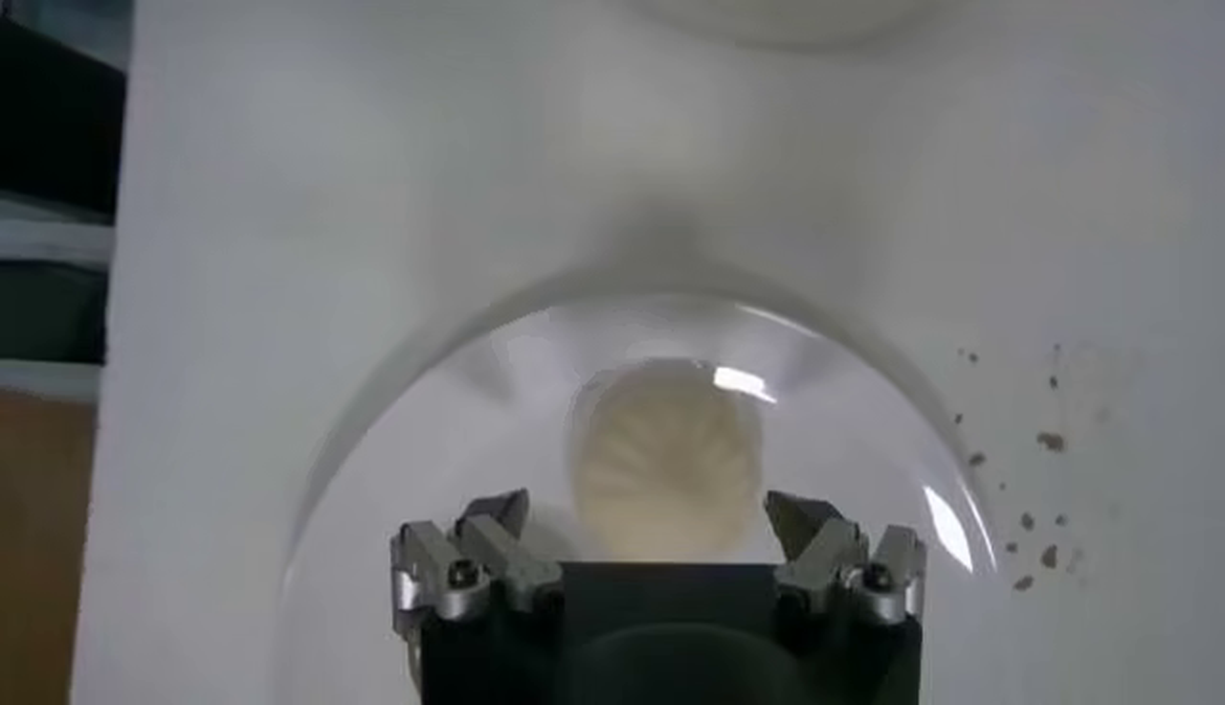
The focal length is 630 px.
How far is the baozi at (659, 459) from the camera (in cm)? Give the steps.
True size ≈ 8.9 cm
Edge pixels: (567, 459), (760, 459)
Size in pixels = 760 − 567 = 193 px
Depth = focal length × true size / size in pixels = 630 × 8.9 / 193 = 29.1 cm
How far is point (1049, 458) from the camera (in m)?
0.313
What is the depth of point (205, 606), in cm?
27.3
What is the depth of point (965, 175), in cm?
31.0
